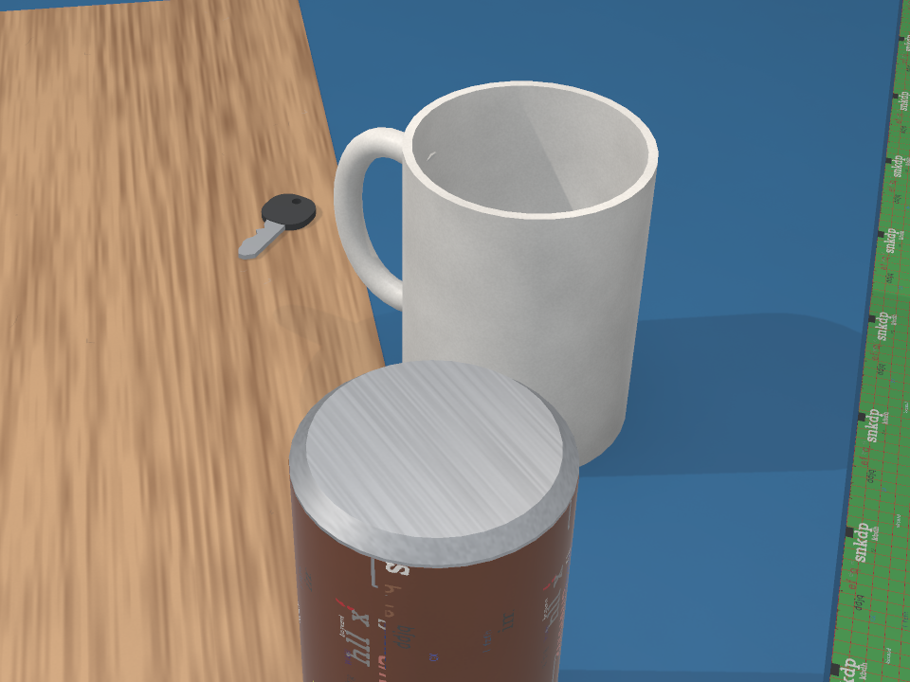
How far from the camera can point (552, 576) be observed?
34.3cm

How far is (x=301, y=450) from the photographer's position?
341mm

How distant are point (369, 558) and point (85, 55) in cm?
46.3

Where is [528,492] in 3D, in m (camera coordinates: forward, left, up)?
(0.331, -0.016, -0.033)

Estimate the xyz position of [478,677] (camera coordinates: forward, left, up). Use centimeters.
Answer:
(34.7, -0.5, -7.7)

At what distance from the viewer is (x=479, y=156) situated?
1.681 feet

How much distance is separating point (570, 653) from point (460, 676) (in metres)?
0.113

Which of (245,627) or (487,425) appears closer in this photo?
(487,425)

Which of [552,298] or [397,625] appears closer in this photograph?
[397,625]

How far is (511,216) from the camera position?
17.35 inches

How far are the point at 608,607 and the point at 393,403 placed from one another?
145 millimetres

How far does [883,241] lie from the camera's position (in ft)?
6.972

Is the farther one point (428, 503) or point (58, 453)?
point (58, 453)

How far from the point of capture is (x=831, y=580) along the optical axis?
0.476 m

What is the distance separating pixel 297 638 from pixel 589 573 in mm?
94

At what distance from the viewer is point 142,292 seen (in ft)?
1.901

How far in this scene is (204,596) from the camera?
464mm

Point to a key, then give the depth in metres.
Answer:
[278, 222], 0.612 metres
